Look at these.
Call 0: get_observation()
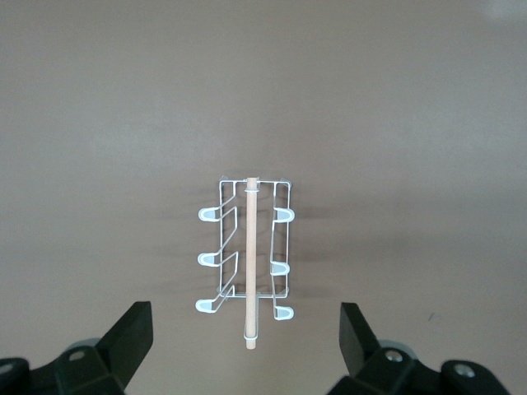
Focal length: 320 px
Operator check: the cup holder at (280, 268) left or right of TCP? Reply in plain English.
Relative to the end effector, the cup holder at (280, 268) falls on the right.

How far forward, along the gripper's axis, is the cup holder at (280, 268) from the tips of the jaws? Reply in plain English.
The remaining forward travel before the fingers are even with the cup holder at (280, 268) is 11.7 inches.

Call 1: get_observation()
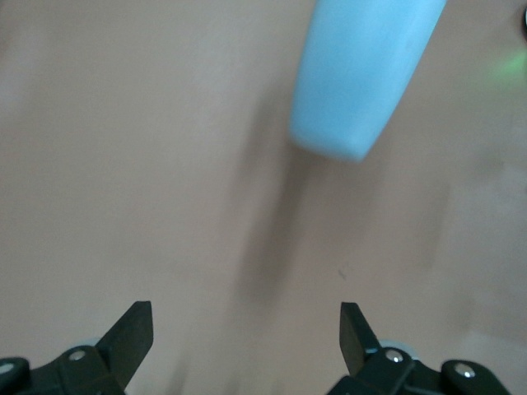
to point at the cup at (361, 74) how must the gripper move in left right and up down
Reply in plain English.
For a straight-on approach to the cup at (361, 74), shift the end effector 3.6 inches to the right and 6.3 inches up.

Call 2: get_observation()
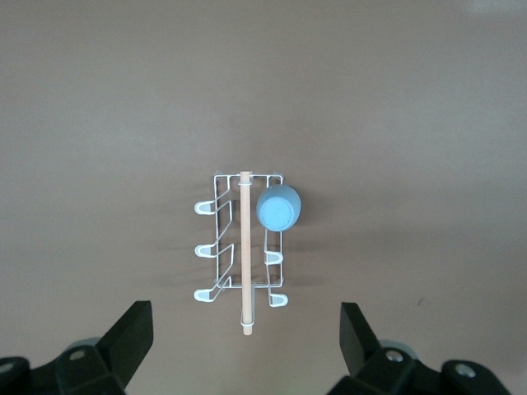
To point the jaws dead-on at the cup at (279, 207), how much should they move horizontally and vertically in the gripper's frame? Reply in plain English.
Aiming the tool tip at the cup at (279, 207) without moving forward requires 1.2 inches to the right and 1.0 inches up.

